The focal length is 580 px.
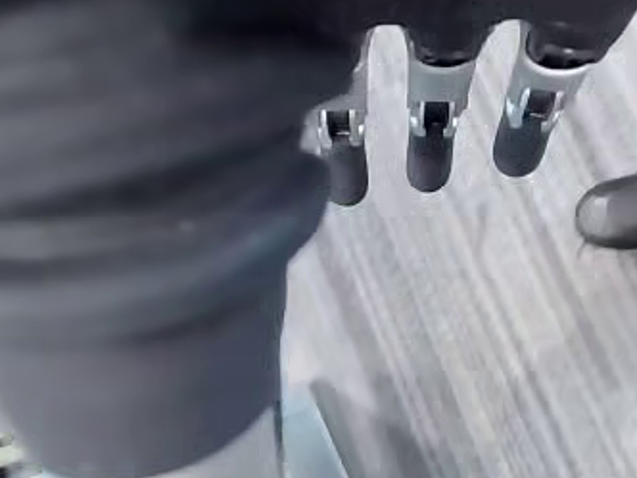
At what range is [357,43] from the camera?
0.076m

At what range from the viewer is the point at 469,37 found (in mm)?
102

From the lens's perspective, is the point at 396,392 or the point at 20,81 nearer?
the point at 20,81

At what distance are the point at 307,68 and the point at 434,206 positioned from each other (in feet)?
1.842

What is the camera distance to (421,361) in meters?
0.621

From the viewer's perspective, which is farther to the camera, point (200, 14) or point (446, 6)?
point (446, 6)

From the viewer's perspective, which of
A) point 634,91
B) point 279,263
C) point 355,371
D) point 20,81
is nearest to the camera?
point 20,81

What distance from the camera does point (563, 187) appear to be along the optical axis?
1.817 ft

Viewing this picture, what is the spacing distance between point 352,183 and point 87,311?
4.44 inches

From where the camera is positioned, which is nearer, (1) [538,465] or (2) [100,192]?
(2) [100,192]

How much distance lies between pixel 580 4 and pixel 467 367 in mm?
556

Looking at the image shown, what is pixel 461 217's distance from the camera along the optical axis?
1.956 ft

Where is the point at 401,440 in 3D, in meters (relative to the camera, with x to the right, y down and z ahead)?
(0.092, 0.219, 0.634)

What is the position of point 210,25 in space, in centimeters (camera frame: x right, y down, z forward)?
(-0.9, -1.8, 5.0)

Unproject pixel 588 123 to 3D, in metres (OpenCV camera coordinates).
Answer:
(0.269, -0.115, 0.543)

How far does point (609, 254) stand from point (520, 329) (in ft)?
0.380

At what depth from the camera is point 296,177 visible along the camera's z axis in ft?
0.217

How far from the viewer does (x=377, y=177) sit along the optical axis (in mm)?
635

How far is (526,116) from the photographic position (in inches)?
5.56

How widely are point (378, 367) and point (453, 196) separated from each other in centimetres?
20.7

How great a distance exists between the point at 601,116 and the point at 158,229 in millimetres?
578

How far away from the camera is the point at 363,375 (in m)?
0.652

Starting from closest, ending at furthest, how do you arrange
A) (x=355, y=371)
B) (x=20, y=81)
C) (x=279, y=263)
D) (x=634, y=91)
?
(x=20, y=81) < (x=279, y=263) < (x=634, y=91) < (x=355, y=371)
